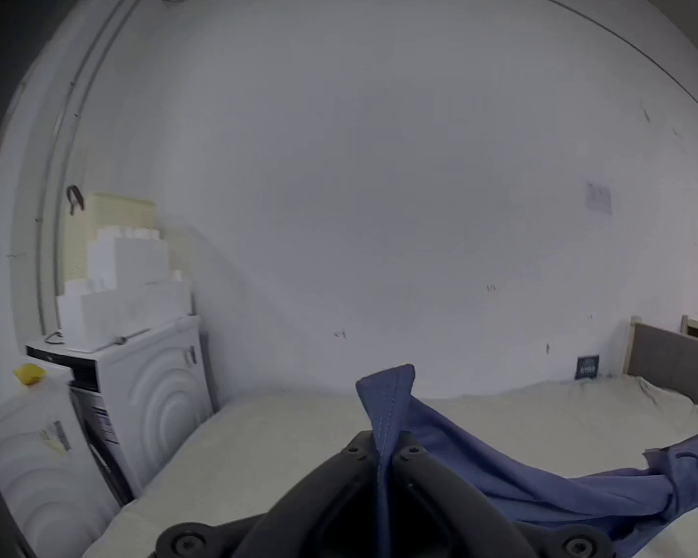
Query: The surface at [415, 158] is how far from the camera? No need to be exact.
Result: ~1084 millimetres
Query: Depth to the surface at [155, 423], please. No need to be exact.
Result: ~686 millimetres
Query: Depth of the surface at [559, 400] from the viewer? No need to be exact.
Result: ~844 millimetres
Query: Now determine: the surface at [295, 437] or the surface at [497, 344], which is farther from the camera?
Result: the surface at [497, 344]
Query: What's the depth to the surface at [330, 370]? No need to be exact.
Result: ~1139 millimetres
Query: The surface at [583, 318] is less than 800 millimetres from camera, true? Return a boolean.
Result: false
Query: how far away is the surface at [415, 158] from the surface at [295, 437]
No need to be exact.
Result: ~1147 millimetres
